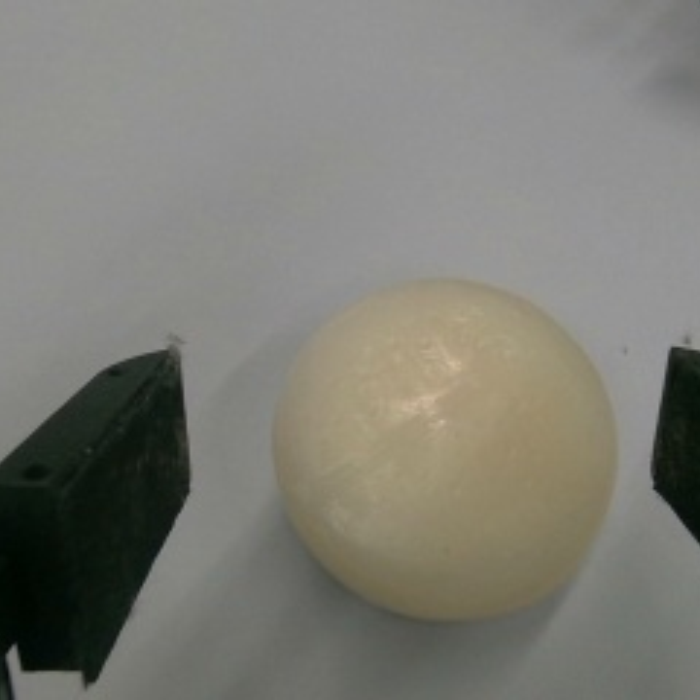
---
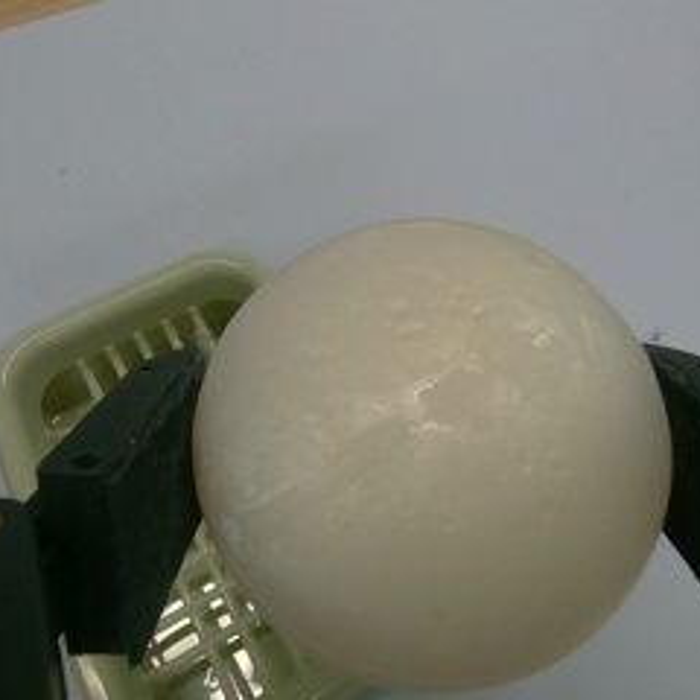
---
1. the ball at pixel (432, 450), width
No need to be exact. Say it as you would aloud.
Sixty-one millimetres.
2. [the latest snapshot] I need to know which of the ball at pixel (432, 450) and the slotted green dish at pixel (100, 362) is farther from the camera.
The slotted green dish.
